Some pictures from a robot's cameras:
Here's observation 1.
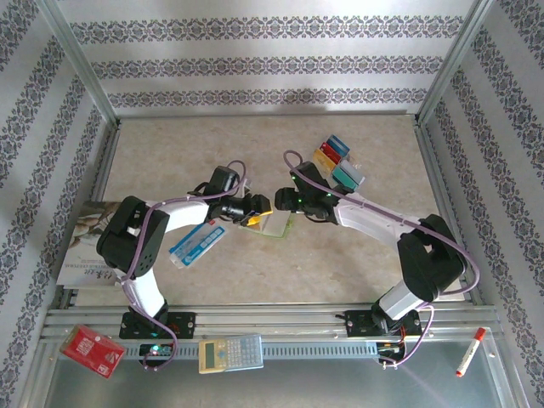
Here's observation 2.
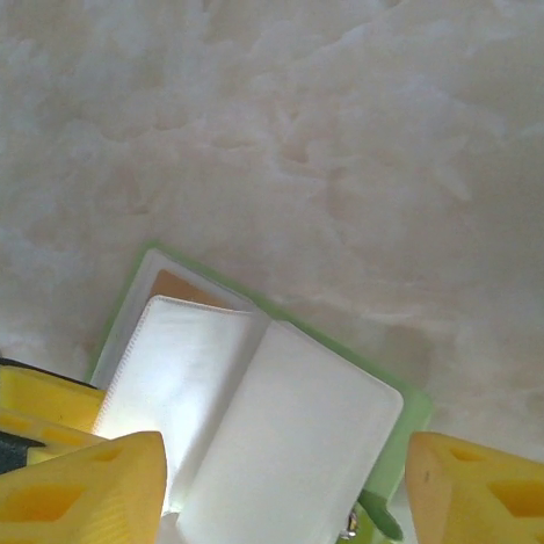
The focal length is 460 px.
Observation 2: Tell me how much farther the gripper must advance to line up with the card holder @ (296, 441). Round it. 6 cm
